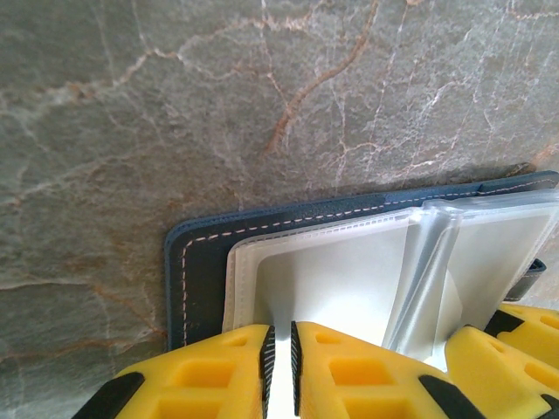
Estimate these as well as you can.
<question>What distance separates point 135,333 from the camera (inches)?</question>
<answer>3.0</answer>
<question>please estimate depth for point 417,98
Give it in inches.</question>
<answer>3.4</answer>
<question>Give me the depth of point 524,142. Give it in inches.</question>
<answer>4.9</answer>
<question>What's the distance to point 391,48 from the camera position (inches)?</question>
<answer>2.9</answer>
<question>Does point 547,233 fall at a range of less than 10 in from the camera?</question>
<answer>yes</answer>
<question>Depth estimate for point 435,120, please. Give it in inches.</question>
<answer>3.7</answer>
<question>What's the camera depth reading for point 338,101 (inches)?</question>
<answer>2.9</answer>
